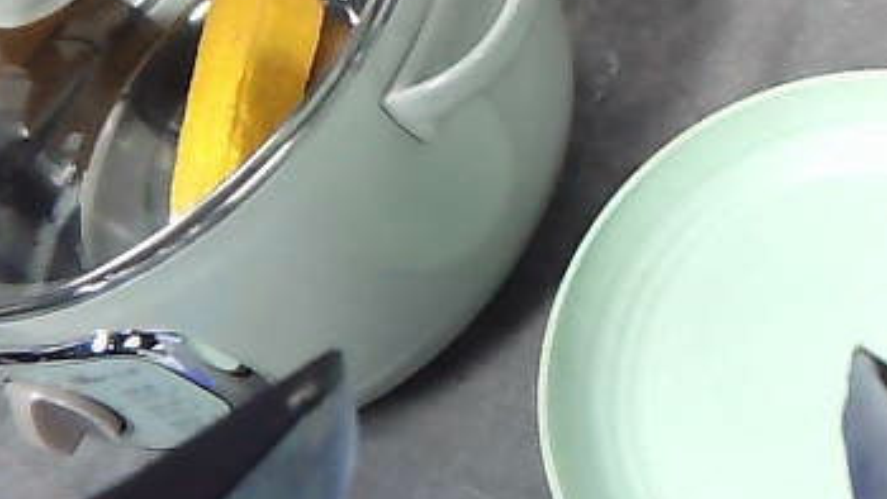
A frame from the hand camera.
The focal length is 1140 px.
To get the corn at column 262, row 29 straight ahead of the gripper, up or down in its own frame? down
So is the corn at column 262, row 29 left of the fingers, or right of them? left
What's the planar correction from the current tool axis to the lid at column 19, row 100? left: 23.8 centimeters, down: 7.6 centimeters
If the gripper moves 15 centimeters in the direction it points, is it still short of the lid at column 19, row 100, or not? yes
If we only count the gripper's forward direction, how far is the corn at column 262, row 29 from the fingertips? ~31.8 centimeters
